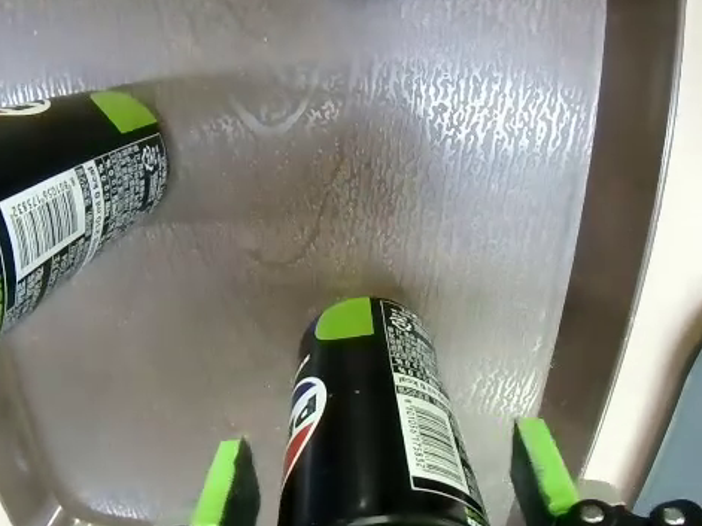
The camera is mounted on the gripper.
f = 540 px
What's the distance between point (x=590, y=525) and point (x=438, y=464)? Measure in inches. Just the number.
1.6
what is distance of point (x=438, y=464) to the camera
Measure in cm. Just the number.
11.7
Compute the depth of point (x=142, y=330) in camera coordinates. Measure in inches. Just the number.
8.3
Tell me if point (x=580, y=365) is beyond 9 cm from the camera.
yep
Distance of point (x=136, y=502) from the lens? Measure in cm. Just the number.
25.2
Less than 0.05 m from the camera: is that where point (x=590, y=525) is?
nope
